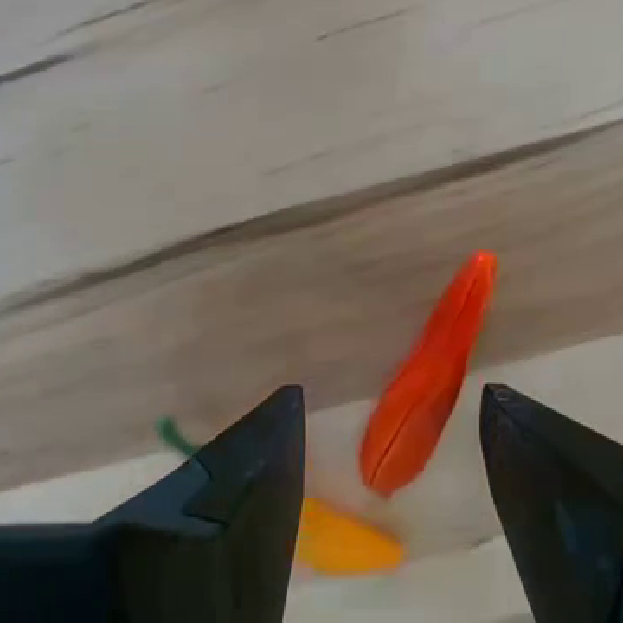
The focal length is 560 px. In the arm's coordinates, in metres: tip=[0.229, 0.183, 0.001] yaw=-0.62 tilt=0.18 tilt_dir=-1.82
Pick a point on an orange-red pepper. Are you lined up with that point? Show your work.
Orange-red pepper: at (431, 367)
Going straight down, the gripper lands at: (405, 399)
Offset right in the picture ≈ 0.005 m
Offset up in the picture ≈ 0.007 m
Picture right, in the arm's axes = (cos(yaw), sin(yaw)) = (cos(-0.62), sin(-0.62)) = (0.814, -0.581)
Picture up, in the arm's axes = (-sin(yaw), cos(yaw)) = (0.581, 0.814)
Move = offset right × picture right + offset up × picture up = 0.005 × (0.814, -0.581) + 0.007 × (0.581, 0.814) = (0.008, 0.003) m
Goal = tip + move = (0.229, 0.183) + (0.008, 0.003) = (0.237, 0.186) m
Length of the move = √(0.008² + 0.003²) = 0.009 m
Lined up (within 0.02 m)? 0.009 < 0.02, so yes
